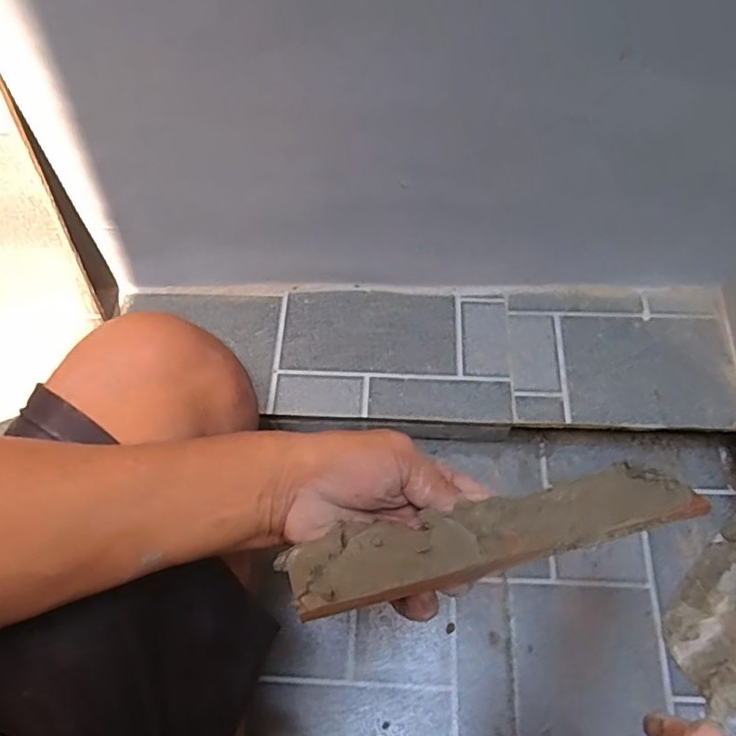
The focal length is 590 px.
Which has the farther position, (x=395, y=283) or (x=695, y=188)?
(x=395, y=283)

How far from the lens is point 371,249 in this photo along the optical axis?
64.6 centimetres

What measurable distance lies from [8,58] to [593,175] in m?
0.501

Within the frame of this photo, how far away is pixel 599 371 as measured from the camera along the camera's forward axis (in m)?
0.643

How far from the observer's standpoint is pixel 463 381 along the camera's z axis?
25.06 inches

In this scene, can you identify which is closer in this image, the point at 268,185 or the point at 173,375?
the point at 173,375

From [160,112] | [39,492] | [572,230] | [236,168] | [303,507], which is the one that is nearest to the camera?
[39,492]

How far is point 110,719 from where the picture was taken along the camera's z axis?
0.350 metres

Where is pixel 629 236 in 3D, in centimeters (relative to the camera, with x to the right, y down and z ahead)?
(27.2, -13.7, 61.3)

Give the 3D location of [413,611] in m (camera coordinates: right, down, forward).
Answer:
(0.026, 0.137, 0.329)

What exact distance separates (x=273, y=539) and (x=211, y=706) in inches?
5.24

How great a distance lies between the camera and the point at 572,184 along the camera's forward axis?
0.567m

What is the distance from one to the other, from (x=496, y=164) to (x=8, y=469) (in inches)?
18.38

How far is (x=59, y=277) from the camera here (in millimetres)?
579

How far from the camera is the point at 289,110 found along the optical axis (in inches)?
19.00

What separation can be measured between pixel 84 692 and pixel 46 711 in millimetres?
21

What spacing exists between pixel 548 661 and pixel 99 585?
1.449 feet

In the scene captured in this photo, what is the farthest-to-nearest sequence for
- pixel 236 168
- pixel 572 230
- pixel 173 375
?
pixel 572 230 → pixel 236 168 → pixel 173 375

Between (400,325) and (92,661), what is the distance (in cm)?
44.0

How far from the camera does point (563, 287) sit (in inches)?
26.87

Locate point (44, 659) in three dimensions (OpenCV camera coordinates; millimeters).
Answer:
(-192, 173, 346)

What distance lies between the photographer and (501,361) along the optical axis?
0.648 metres
